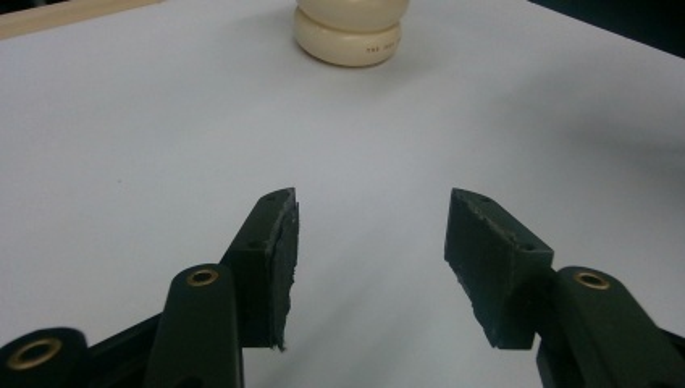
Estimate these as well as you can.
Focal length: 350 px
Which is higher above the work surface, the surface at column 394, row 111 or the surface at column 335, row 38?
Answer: It's the surface at column 335, row 38.
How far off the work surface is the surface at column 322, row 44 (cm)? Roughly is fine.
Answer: It's 2 cm up.
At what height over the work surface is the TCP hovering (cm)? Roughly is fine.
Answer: The drop is 9 cm.
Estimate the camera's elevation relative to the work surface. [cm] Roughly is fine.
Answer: The camera is at 18 cm.
